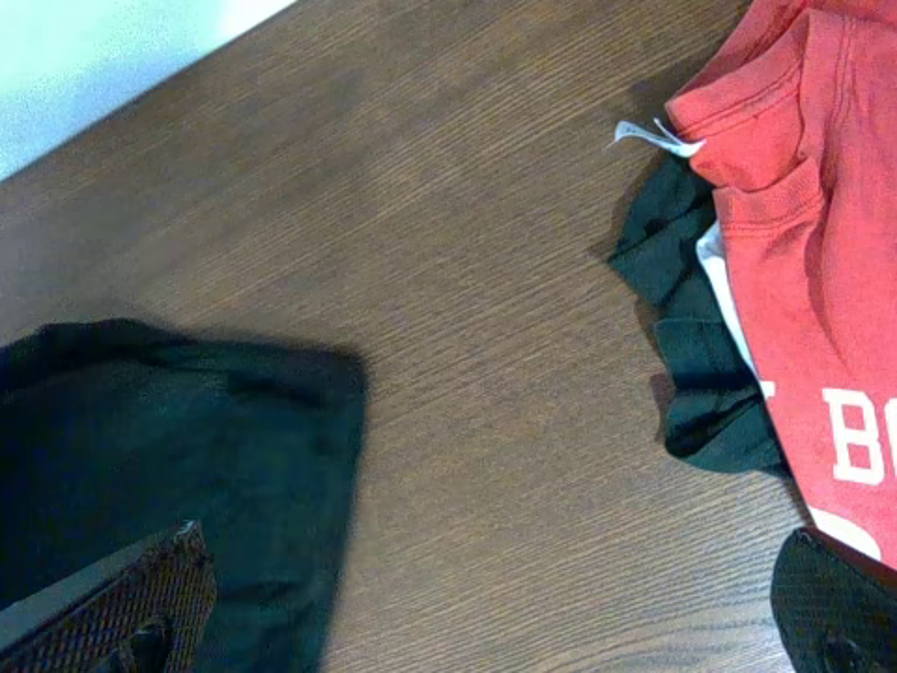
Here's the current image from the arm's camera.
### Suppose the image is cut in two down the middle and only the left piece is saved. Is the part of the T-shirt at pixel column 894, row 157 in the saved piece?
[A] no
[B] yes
A

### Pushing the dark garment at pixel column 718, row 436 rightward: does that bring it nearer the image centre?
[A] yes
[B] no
B

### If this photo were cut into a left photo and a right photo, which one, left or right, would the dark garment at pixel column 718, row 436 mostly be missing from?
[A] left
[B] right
A

